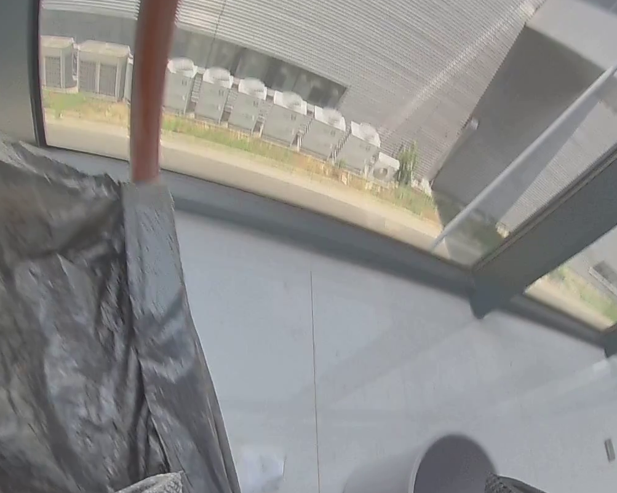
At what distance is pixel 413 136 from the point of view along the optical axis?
729 millimetres

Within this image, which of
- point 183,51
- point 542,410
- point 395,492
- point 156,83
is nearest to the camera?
point 156,83

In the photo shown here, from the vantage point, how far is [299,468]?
0.500m

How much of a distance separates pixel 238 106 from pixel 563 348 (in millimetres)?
1680

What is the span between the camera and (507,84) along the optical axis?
612 mm

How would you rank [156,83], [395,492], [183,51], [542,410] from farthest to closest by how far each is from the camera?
[542,410] > [183,51] > [395,492] > [156,83]

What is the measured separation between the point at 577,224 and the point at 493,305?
395 mm

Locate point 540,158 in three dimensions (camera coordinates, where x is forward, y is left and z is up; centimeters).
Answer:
(75.0, -61.1, 26.6)

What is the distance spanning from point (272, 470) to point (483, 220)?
0.912 metres

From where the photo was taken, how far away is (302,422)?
0.565m

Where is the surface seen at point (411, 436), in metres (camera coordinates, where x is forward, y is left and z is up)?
(0.635, -0.244, -0.435)

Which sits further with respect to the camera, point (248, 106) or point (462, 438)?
point (248, 106)

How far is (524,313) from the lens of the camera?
1.201 meters

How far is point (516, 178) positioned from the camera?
807 mm

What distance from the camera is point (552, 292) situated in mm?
1206

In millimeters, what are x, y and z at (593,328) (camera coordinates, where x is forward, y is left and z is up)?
(1468, -1721, -397)

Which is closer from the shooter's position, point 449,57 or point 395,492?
point 395,492

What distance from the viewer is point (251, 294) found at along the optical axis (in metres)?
0.713

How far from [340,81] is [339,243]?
418mm

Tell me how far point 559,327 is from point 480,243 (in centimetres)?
85.0

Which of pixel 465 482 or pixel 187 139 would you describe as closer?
pixel 465 482

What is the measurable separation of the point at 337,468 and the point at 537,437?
0.814 m

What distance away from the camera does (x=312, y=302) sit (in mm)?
767
